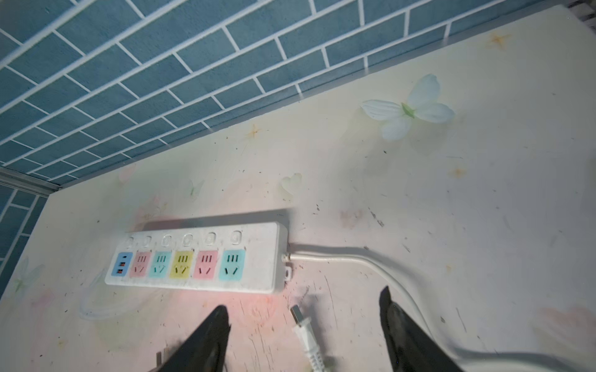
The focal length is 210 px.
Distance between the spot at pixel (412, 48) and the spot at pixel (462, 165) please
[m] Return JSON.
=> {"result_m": 0.215}
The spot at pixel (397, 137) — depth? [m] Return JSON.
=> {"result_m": 0.285}
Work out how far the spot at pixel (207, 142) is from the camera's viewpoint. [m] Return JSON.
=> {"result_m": 0.426}
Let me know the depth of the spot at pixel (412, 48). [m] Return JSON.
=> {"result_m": 0.343}
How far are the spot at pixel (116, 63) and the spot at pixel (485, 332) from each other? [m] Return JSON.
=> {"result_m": 0.569}
